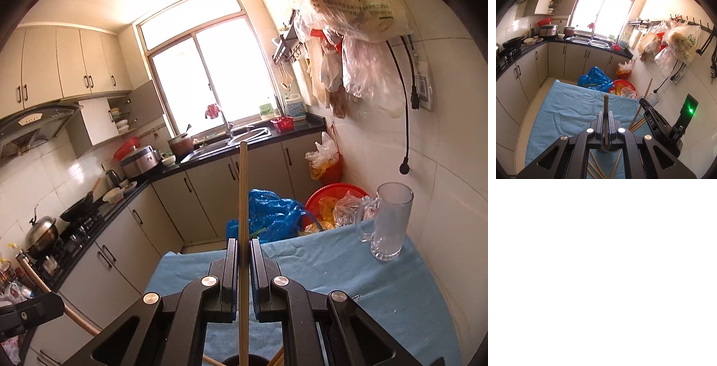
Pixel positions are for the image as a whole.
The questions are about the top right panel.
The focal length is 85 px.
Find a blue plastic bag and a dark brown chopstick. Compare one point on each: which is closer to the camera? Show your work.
Blue plastic bag: at (595, 79), depth ≈ 86.1 cm
Dark brown chopstick: at (606, 102), depth ≈ 13.1 cm
Compare the depths: 13.1 < 86.1
Closer: dark brown chopstick
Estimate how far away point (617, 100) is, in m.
0.572
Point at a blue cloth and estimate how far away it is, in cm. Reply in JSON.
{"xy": [565, 107], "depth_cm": 40.0}
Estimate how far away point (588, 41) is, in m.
1.313
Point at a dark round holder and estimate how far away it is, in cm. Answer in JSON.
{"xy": [613, 150], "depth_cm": 24.3}
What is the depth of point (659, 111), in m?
0.613
